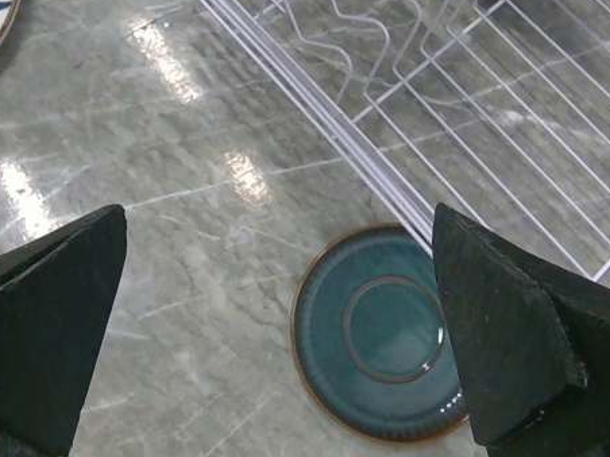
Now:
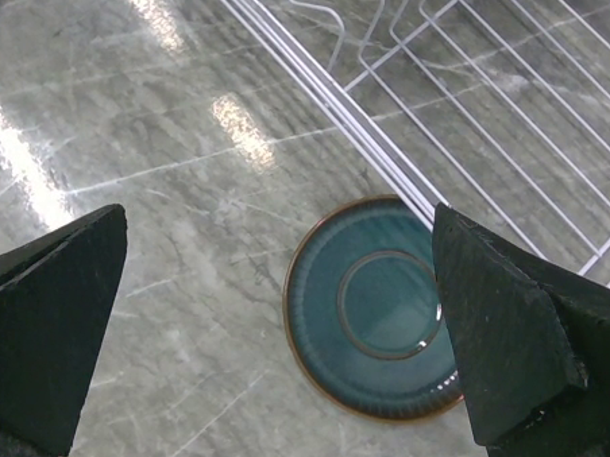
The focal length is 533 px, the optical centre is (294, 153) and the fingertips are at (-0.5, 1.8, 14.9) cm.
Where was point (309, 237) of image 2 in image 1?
[316, 263]
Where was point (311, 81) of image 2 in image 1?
[319, 113]
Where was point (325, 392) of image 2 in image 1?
[331, 414]
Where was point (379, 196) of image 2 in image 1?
[383, 224]
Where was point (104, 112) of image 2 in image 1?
[121, 141]
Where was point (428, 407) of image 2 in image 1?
[430, 430]
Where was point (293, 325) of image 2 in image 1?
[300, 349]
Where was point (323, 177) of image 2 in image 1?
[329, 205]
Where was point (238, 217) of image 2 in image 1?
[247, 243]
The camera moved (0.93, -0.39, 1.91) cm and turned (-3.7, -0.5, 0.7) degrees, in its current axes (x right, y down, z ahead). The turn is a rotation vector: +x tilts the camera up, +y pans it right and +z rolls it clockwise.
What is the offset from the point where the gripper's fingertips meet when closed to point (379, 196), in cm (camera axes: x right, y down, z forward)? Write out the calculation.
Match in image 1: (383, 224)
Lens distortion: small
With the camera's turn undone = (383, 224) rotated by (3.7, 0.5, -0.7) degrees = (388, 188)
Shift in x = 388 - 379 = 9 px, too small to triangulate
Depth by eye ~ 35.9 cm
Right of the camera = (x - centre x) * depth / focal length = (379 - 294) * 35.9 / 533 = 5.7 cm
Down from the camera = (y - centre y) * depth / focal length = (196 - 153) * 35.9 / 533 = 2.9 cm
From the fingertips = (right, down, depth) - fingertips = (5.7, 2.9, 35.9) - (-0.5, 1.8, 14.9) = (6.2, 1.1, 21.0) cm
Is that point where the fingertips would close? no
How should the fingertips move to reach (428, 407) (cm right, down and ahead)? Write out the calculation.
Match in image 1: (430, 430)
Lens distortion: small
With the camera's turn undone = (430, 430) rotated by (3.7, 0.5, -0.7) degrees = (434, 387)
Shift in y = 387 - 407 = -20 px
Pixels from centre = 387 - 153 = 234 px
Depth = (focal length * move down - pixels from centre * move ahead) / shift = (533 * (-0.39) - 234 * 1.91) / (-20) = (-207.87 - 446.94) / (-20) = -654.81 / (-20) = 32.7 cm
Right of the camera ~ 8.3 cm
Down from the camera ~ 15.8 cm
From the fingertips = (right, down, depth) - fingertips = (8.3, 15.8, 32.7) - (-0.5, 1.8, 14.9) = (8.8, 14.0, 17.8) cm
Is that point where the fingertips would close? no
